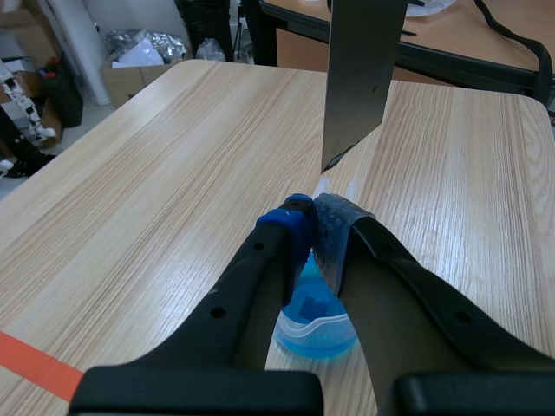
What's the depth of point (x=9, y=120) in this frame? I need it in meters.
Approximately 1.545 meters
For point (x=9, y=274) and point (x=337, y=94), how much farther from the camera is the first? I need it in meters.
Approximately 0.205 meters
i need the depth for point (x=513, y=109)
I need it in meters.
Approximately 0.472 meters
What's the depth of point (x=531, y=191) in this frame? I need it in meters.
Approximately 0.360 meters
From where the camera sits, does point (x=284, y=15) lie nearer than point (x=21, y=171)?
Yes
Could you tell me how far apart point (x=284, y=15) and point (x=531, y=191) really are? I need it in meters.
Approximately 0.706 meters
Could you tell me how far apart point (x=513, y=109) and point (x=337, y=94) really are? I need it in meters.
Approximately 0.480 meters
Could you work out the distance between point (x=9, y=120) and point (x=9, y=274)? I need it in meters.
Approximately 1.640 meters
